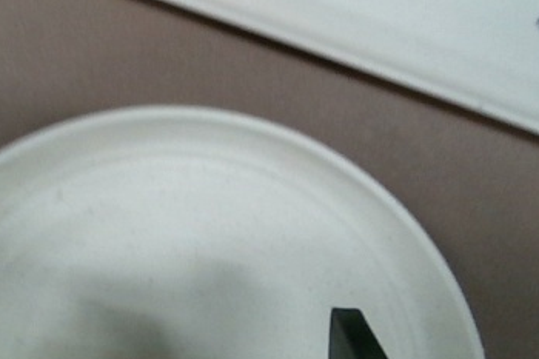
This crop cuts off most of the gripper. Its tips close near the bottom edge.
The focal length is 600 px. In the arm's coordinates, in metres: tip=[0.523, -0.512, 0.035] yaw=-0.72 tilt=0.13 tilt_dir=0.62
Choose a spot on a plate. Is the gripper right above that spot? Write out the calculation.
Plate: at (188, 242)
Spot straight below the gripper: (157, 307)
Error right in the picture: about 0.011 m
Error up in the picture: about 0.021 m
Picture right, in the arm's axes = (cos(yaw), sin(yaw)) = (cos(-0.72), sin(-0.72)) = (0.752, -0.659)
Picture up, in the arm's axes = (-sin(yaw), cos(yaw)) = (0.659, 0.752)
Move = error right * picture right + error up * picture up = 0.011 * (0.752, -0.659) + 0.021 * (0.659, 0.752) = (0.022, 0.009) m
Goal = tip + move = (0.523, -0.512) + (0.022, 0.009) = (0.545, -0.503) m
Length of the move = sqrt(0.022^2 + 0.009^2) = 0.024 m
Lined up (within 0.02 m)? 0.024 >= 0.02, so no
